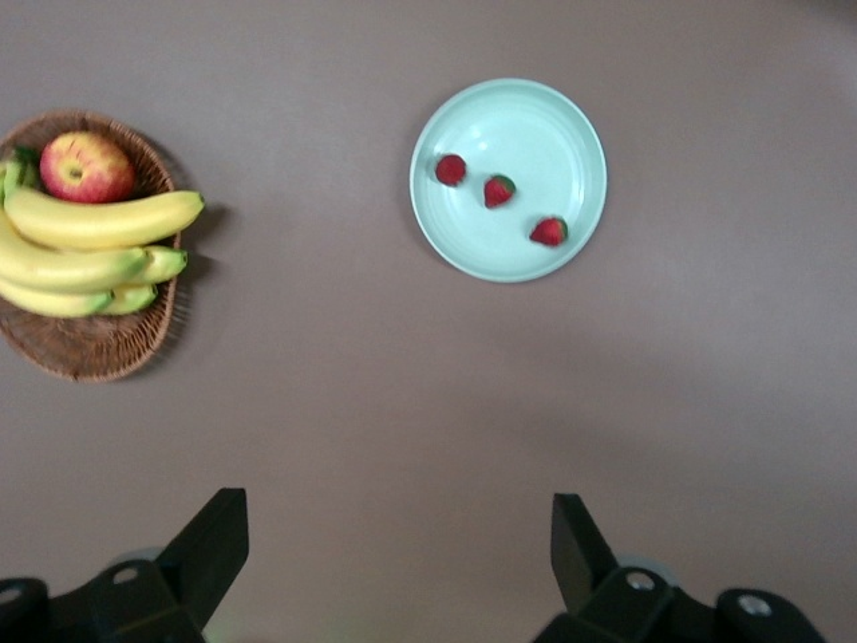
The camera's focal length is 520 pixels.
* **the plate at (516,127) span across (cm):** 20
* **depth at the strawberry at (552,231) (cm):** 52
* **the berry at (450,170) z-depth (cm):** 52
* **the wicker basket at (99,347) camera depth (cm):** 57
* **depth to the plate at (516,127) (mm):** 532
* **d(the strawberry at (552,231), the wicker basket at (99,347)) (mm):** 506
